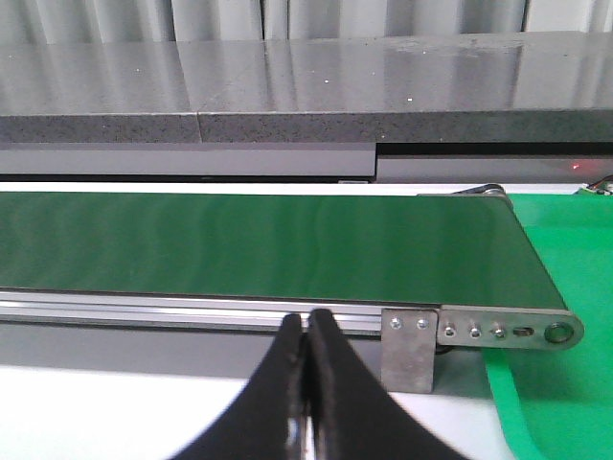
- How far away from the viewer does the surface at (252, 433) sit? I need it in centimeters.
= 6.7
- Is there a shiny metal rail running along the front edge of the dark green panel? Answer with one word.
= Yes
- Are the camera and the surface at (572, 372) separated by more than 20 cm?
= yep
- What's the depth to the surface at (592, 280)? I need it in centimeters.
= 41.5
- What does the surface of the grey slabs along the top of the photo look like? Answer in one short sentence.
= It is finely speckled, like stone.
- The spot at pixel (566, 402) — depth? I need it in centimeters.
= 30.2
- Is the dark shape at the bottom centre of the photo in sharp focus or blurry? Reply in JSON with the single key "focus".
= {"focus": "blurry"}
